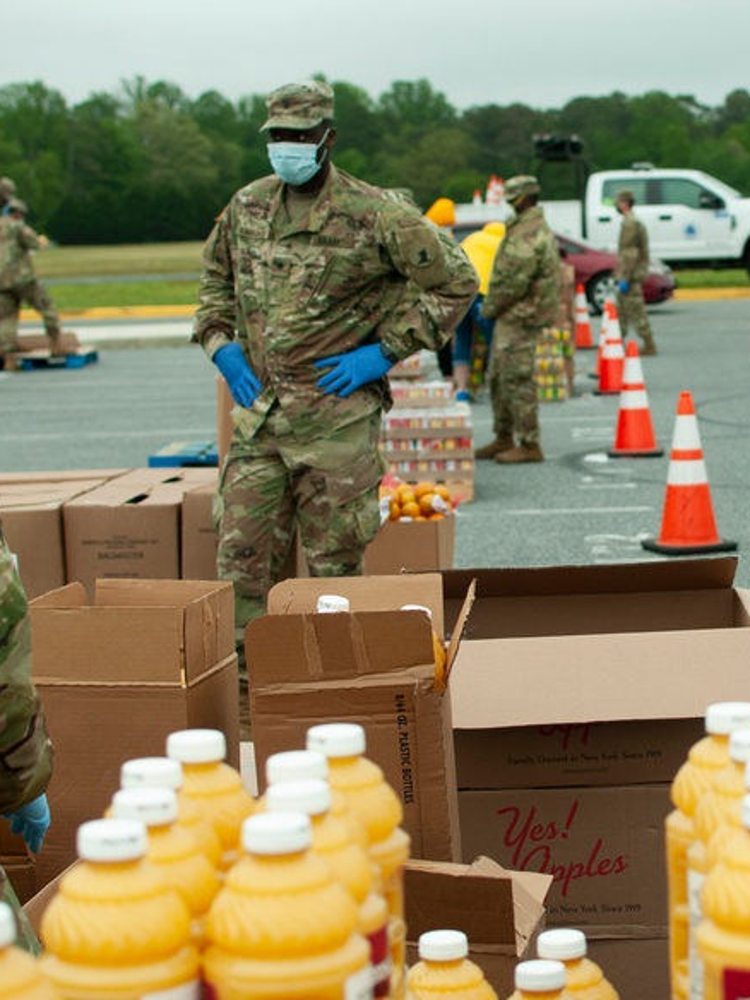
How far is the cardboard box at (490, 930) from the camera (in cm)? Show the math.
Edge pixels: (405, 920), (545, 920)
Real size ~ 26.5 cm
Size in the image = 545 - 405 = 140 px
Focal length ~ 1700 px
Distance = focal length * real size / size in the image = 1700 * 26.5 / 140 = 321.8 cm
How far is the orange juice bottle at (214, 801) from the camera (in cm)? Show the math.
Edge pixels: (172, 732), (233, 862)
Real size ~ 18.4 cm
Size in the image = sqrt((233 - 172)**2 + (862 - 732)**2) = 144 px
Distance = focal length * real size / size in the image = 1700 * 18.4 / 144 = 217.2 cm
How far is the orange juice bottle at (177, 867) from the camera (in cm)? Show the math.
Edge pixels: (113, 797), (204, 929)
Real size ~ 17.9 cm
Size in the image = sqrt((204 - 113)**2 + (929 - 797)**2) = 160 px
Distance = focal length * real size / size in the image = 1700 * 17.9 / 160 = 190.2 cm
